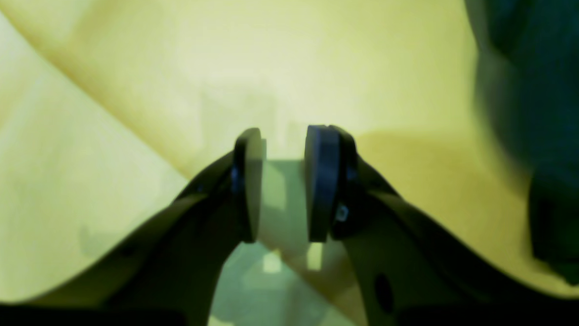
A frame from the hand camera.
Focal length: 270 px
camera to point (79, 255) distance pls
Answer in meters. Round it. 0.13 m.
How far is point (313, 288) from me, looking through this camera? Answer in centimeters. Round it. 13 cm.
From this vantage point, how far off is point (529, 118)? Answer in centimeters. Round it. 13 cm.
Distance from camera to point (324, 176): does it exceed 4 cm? Yep.
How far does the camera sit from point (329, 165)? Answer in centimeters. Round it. 9 cm.
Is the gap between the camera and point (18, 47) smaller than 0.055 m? Nope.
